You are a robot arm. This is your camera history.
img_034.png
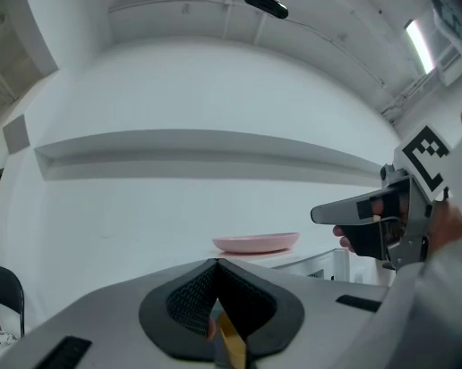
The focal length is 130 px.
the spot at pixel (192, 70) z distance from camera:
71.4 centimetres
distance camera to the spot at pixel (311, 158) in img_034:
84.0 centimetres
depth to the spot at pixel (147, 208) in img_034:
52.8 centimetres
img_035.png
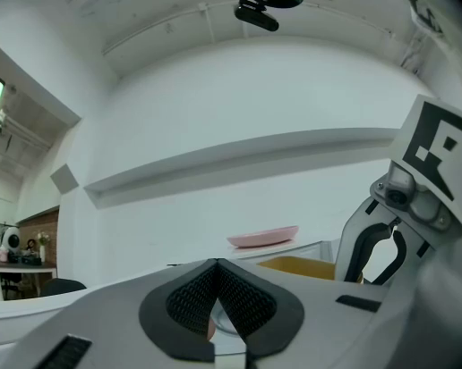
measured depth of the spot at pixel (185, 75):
95.3 centimetres
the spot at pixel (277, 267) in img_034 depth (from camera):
17.5 centimetres
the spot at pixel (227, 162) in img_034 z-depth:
70.3 centimetres
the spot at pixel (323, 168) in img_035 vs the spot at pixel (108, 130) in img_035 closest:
the spot at pixel (323, 168) in img_035
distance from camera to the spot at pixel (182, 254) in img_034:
49.9 centimetres
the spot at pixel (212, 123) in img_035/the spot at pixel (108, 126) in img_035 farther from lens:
the spot at pixel (108, 126) in img_035
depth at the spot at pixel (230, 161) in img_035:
80.3 centimetres
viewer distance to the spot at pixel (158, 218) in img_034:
52.7 centimetres
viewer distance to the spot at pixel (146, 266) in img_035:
64.0 centimetres
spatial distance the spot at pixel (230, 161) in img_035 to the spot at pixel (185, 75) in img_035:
90.6 centimetres
